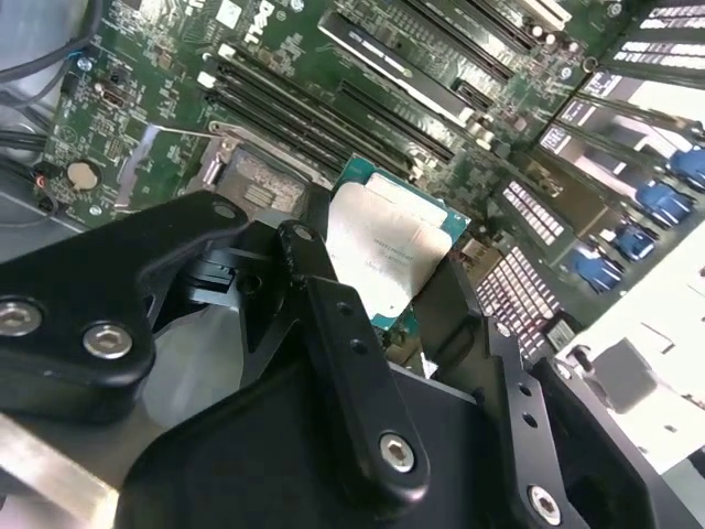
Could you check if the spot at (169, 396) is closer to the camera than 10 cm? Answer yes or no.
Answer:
no
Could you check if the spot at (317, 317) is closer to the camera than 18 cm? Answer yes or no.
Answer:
yes
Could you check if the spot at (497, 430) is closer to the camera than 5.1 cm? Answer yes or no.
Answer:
no
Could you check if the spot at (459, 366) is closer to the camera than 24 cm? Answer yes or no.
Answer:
yes
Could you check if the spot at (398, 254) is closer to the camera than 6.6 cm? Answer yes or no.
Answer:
no
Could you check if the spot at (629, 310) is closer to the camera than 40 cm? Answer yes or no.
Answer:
yes
